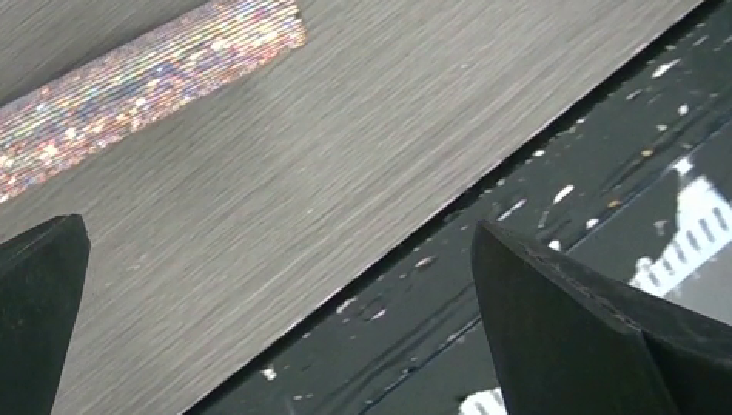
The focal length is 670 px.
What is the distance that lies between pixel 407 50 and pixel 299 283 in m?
0.139

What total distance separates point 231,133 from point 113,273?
0.096 meters

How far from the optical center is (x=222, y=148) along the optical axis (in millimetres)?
340

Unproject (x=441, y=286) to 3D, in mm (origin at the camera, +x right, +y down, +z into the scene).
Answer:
(41, 44, 394)

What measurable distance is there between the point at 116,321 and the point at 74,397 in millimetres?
47

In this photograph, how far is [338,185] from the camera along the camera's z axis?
363 mm

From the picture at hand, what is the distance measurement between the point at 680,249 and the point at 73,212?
0.356 m

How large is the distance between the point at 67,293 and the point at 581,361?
0.097 meters

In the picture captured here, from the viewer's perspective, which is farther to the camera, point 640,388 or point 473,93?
point 473,93

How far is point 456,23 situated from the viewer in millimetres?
361

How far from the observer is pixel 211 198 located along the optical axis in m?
0.344

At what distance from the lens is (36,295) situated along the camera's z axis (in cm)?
11.5

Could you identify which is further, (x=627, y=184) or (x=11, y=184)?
(x=627, y=184)

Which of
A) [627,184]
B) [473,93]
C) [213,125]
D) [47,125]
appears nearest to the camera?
[47,125]

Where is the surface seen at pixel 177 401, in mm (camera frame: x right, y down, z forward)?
(-104, 106, 366)

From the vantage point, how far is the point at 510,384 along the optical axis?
13.1 centimetres

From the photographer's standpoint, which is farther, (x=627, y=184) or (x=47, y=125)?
(x=627, y=184)

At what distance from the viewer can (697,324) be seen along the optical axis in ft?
0.304

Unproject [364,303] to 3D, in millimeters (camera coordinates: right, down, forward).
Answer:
(-2, 53, 383)

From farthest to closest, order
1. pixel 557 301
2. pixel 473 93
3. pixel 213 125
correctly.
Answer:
pixel 473 93
pixel 213 125
pixel 557 301

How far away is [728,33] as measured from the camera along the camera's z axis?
410 mm

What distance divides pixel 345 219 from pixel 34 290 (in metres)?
0.259

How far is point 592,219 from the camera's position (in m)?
0.412
